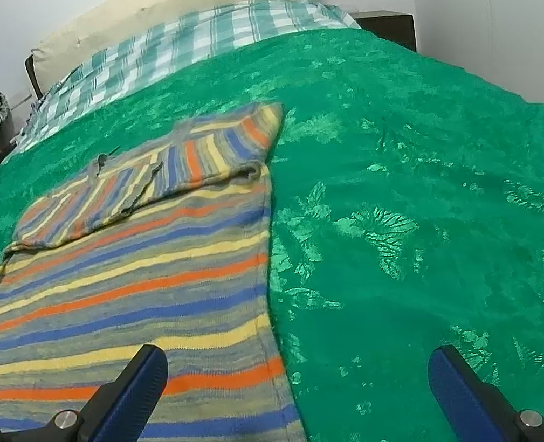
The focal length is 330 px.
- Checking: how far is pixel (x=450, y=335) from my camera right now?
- 15.1 cm
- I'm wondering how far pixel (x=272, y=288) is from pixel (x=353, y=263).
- 5.5 cm
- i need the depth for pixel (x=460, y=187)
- 24.1 cm
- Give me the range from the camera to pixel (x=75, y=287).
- 26.3 cm
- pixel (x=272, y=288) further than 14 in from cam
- No
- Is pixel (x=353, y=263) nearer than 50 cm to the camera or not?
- Yes
